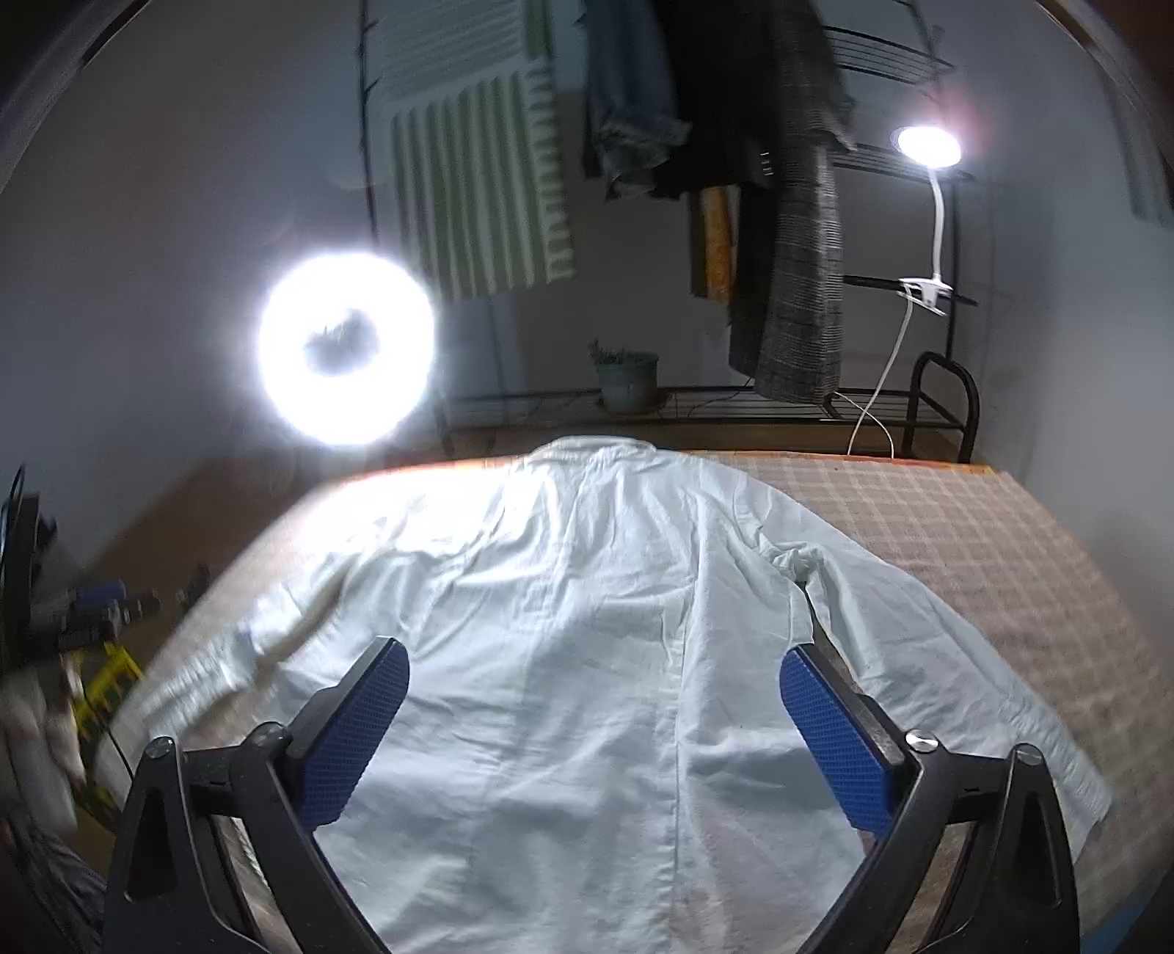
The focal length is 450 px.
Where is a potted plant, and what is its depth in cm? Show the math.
Location: (628, 379)
Edges: (598, 380), (657, 372)
Size in the image = sqrt((657 - 598)^2 + (380 - 372)^2) = 60 px
Actual size ≈ 12.0 cm
Depth = focal length * actual size / size in the image = 450 * 12.0 / 60 = 90.0 cm
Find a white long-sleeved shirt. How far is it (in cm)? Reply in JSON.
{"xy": [588, 661], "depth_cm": 27.6}
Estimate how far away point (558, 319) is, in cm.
116.7
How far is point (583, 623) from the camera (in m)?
0.303
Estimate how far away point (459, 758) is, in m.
0.221
